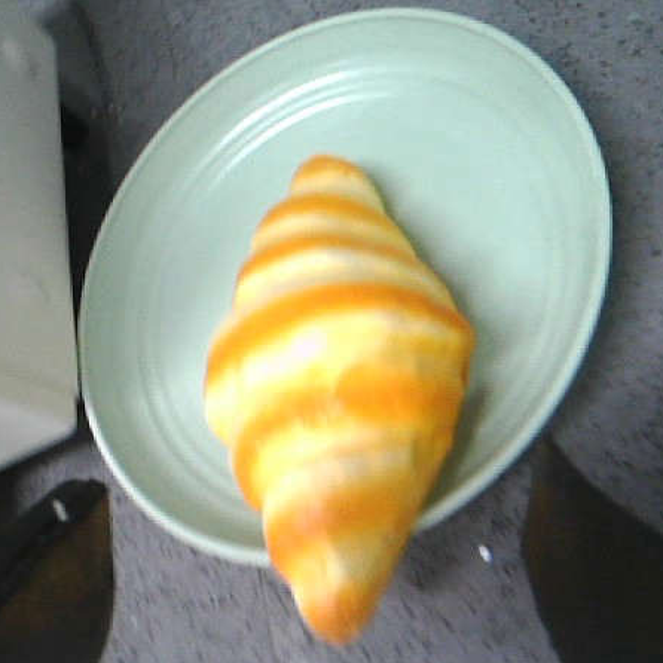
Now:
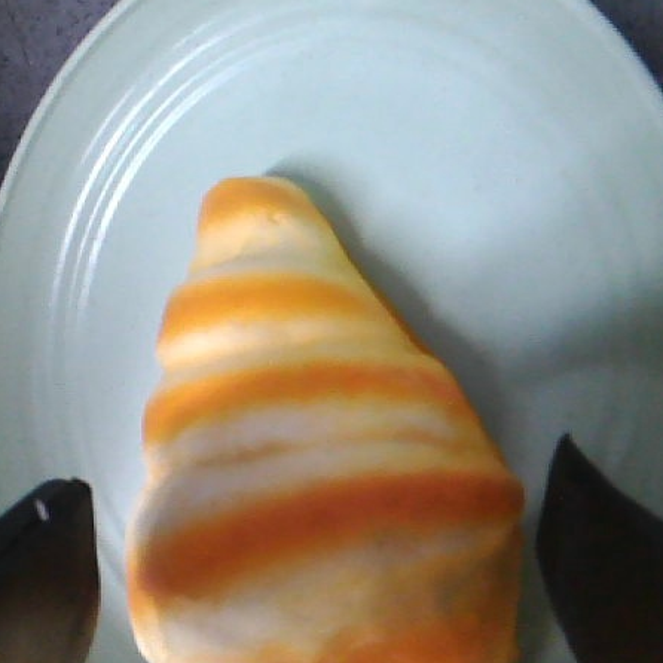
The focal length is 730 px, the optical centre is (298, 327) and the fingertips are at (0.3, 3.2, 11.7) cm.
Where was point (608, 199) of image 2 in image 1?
[555, 205]
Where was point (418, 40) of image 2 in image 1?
[457, 102]
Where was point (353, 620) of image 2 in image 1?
[366, 357]
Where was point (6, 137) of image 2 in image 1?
[143, 125]
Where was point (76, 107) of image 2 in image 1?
[219, 102]
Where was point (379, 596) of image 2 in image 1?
[384, 348]
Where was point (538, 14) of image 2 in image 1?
[531, 90]
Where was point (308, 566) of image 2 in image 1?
[345, 321]
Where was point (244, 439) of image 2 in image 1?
[314, 265]
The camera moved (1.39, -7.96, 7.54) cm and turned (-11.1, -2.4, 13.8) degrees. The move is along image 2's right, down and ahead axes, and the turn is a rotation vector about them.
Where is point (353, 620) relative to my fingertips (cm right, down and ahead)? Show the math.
Match in image 1: (366, 357)
Lens distortion: small
Corrected for the turn = (366, 357) rotated by (11.1, 2.4, -13.8) degrees = (386, 195)
Shift in y = 195 - 620 = -425 px
Pixels from centre = 195 - 327 = -132 px
Depth = (focal length * move down - pixels from centre * move ahead) / shift = (730 * (-7.96) - (-132) * 7.54) / (-425) = (-5810.8 - (-995.28)) / (-425) = -4815.52 / (-425) = 11.3 cm
Right of the camera = (x - centre x) * depth / focal length = (353 - 298) * 11.3 / 730 = 0.9 cm
Down from the camera = (y - centre y) * depth / focal length = (620 - 327) * 11.3 / 730 = 4.5 cm
From the fingertips = (right, down, depth) - fingertips = (0.9, 4.5, 11.3) - (0.3, 3.2, 11.7) = (0.6, 1.3, -0.4) cm
Between the fingers? maybe
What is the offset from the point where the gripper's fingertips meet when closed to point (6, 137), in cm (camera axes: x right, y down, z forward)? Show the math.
Match in image 1: (143, 125)
Lens distortion: small
Corrected for the turn = (143, 125) rotated by (11.1, 2.4, -13.8) degrees = (101, 10)
Shift in y = 10 - 137 = -127 px
Pixels from centre = 10 - 327 = -317 px
Depth = (focal length * move down - pixels from centre * move ahead) / shift = (730 * (-7.96) - (-317) * 7.54) / (-127) = (-5810.8 - (-2390.18)) / (-127) = -3420.62 / (-127) = 26.9 cm
Right of the camera = (x - centre x) * depth / focal length = (6 - 298) * 26.9 / 730 = -10.8 cm
Down from the camera = (y - centre y) * depth / focal length = (137 - 327) * 26.9 / 730 = -7.0 cm
From the fingertips = (right, down, depth) - fingertips = (-10.8, -7.0, 26.9) - (0.3, 3.2, 11.7) = (-11.1, -10.2, 15.2) cm
Between the fingers? no
